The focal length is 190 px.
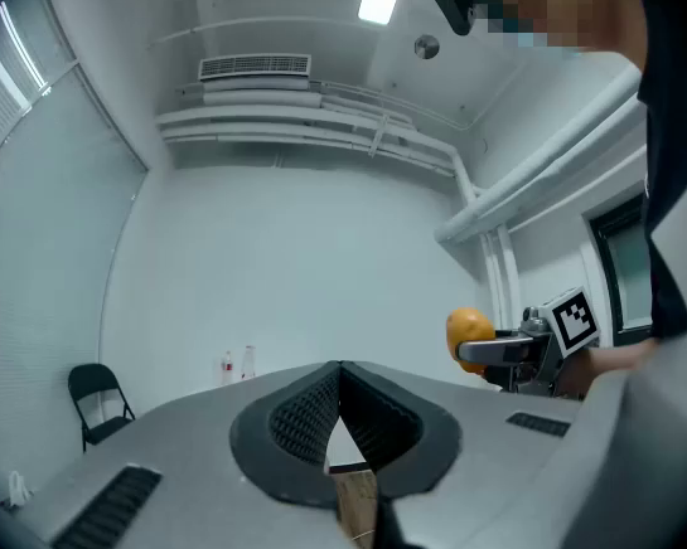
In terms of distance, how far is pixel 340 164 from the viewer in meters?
1.902

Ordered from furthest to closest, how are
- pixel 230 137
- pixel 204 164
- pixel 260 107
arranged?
pixel 204 164 → pixel 230 137 → pixel 260 107

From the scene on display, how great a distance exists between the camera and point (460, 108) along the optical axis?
1.531m

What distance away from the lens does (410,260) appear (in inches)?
68.55

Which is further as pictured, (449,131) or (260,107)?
(449,131)

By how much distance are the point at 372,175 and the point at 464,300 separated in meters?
1.656

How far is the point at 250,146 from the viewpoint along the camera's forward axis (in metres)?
1.740

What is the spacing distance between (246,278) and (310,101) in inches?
61.76

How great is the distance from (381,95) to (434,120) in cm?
67.6

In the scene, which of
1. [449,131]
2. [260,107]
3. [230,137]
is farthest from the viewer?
[449,131]

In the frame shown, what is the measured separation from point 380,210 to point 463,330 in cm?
174.1

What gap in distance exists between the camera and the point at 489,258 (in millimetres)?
1588

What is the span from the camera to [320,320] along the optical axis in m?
1.416

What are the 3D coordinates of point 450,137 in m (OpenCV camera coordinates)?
(1.290, -1.623, 1.798)

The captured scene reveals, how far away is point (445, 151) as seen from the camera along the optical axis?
1.621 m

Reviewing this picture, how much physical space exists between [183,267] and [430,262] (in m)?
2.233

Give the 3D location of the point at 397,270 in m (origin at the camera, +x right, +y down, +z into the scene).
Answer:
(0.489, -0.039, 1.680)

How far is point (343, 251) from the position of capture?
161.6 centimetres

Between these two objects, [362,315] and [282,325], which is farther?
[362,315]

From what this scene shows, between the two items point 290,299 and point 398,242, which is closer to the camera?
point 290,299

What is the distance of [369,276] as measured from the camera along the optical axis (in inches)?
63.12

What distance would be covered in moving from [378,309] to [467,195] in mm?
1294

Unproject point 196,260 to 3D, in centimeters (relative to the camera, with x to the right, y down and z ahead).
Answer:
(-121.1, -11.4, 132.2)
